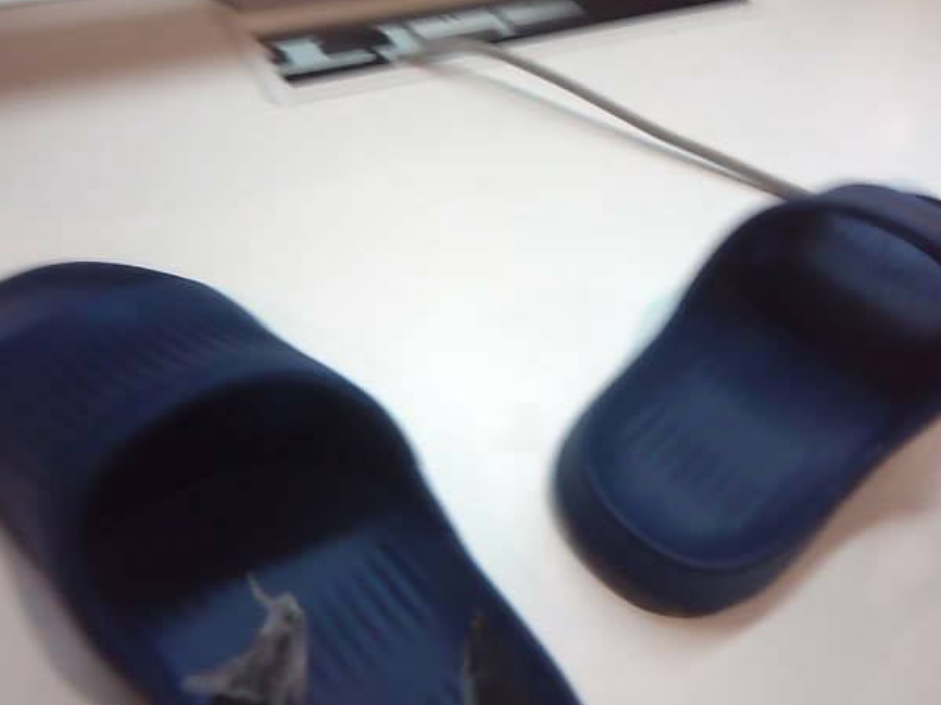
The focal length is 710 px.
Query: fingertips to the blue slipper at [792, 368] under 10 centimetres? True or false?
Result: false
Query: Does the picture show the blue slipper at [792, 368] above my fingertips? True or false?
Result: true
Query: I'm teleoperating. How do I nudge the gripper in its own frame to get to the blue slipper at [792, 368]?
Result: right 14.5 centimetres, down 6.6 centimetres, forward 18.6 centimetres
